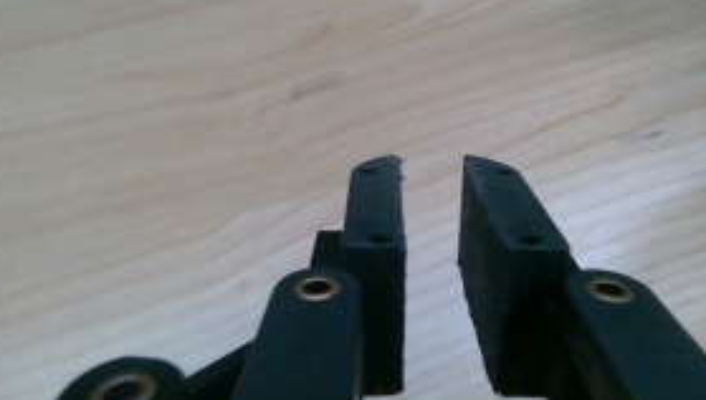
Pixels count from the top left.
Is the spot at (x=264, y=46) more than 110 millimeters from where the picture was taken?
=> yes
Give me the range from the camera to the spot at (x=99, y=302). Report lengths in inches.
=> 6.6 inches
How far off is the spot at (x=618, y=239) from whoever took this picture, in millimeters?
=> 169 millimeters
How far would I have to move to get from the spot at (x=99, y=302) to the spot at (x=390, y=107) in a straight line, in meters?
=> 0.121 meters
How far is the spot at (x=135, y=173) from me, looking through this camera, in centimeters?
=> 19.9 centimeters
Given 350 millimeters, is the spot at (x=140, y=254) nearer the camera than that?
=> yes
